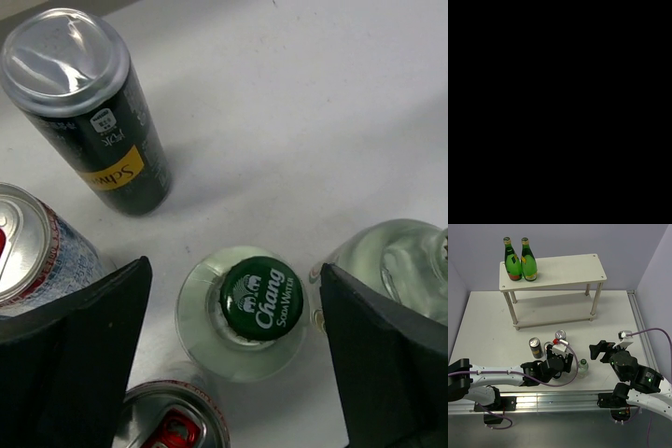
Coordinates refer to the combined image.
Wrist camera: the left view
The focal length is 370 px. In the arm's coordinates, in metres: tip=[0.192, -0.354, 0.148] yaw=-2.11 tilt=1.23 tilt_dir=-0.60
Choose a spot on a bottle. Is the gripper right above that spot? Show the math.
Bottle: at (259, 299)
Going straight down, the gripper lands at: (234, 269)
Offset right in the image ≈ 0.004 m
Offset up in the image ≈ -0.017 m
Image right, in the arm's axes = (cos(yaw), sin(yaw)) = (cos(-2.11), sin(-2.11)) = (-0.513, -0.858)
Image up, in the arm's axes = (-sin(yaw), cos(yaw)) = (0.858, -0.513)
Move = offset right · image right + offset up · image up = 0.004 · (-0.513, -0.858) + (-0.017) · (0.858, -0.513) = (-0.017, 0.005) m
Goal = tip + move = (0.192, -0.354) + (-0.017, 0.005) = (0.175, -0.349) m
Length of the move = √((-0.017)² + 0.005²) = 0.018 m
Lined up (within 0.02 m)? 0.018 < 0.02, so yes
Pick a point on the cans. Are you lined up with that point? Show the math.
Cans: at (92, 103)
Going straight down, the gripper lands at: (234, 269)
Offset right in the image ≈ -0.064 m
Offset up in the image ≈ 0.068 m
Image right, in the arm's axes = (cos(yaw), sin(yaw)) = (cos(-2.11), sin(-2.11)) = (-0.513, -0.858)
Image up, in the arm's axes = (-sin(yaw), cos(yaw)) = (0.858, -0.513)
Move = offset right · image right + offset up · image up = -0.064 · (-0.513, -0.858) + 0.068 · (0.858, -0.513) = (0.091, 0.020) m
Goal = tip + move = (0.192, -0.354) + (0.091, 0.020) = (0.283, -0.334) m
Length of the move = √(0.091² + 0.020²) = 0.093 m
Lined up (within 0.02 m)? 0.093 ≥ 0.02, so no
